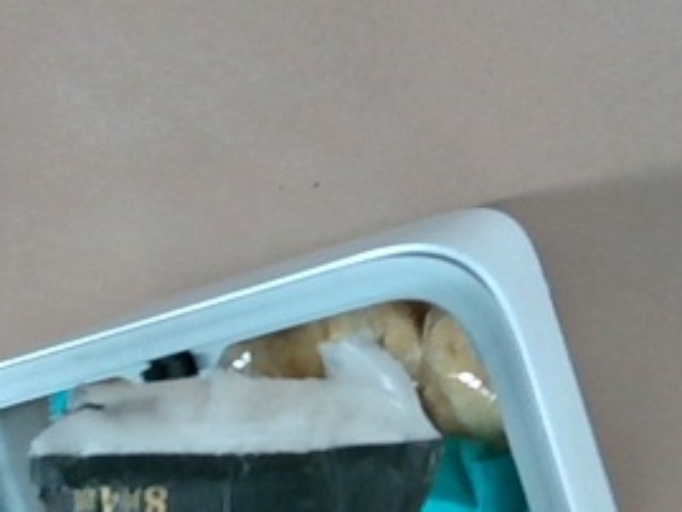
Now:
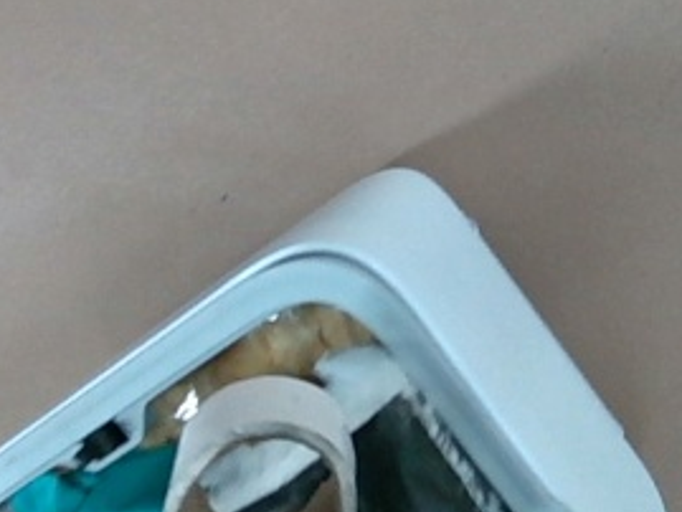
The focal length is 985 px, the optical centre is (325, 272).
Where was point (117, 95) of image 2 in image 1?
[250, 55]
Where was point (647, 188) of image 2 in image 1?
out of view
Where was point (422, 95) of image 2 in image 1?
[537, 150]
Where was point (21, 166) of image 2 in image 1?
[133, 91]
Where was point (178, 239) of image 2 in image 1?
[259, 209]
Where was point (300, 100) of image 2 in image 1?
[421, 117]
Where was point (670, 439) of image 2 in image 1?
out of view
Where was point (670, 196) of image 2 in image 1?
out of view
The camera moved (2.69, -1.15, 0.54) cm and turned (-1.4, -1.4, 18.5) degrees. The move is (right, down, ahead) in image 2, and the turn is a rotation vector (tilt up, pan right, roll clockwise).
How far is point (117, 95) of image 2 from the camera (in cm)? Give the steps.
In image 1: (250, 55)
Lens distortion: small
With the camera's turn undone = (250, 55) rotated by (1.4, 1.4, -18.5) degrees = (204, 62)
Shift in x = 204 - 117 = 87 px
Pixels from centre = 204 - 325 = -121 px
Depth = (focal length * move right - pixels from centre * move ahead) / shift = (985 * 2.69 - (-121) * 0.54) / 87 = (2649.65 - (-65.34)) / 87 = 2714.99 / 87 = 31.2 cm
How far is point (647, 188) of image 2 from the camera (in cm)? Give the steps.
In image 1: out of view, so can't triangulate
Depth by eye ≈ 28.6 cm
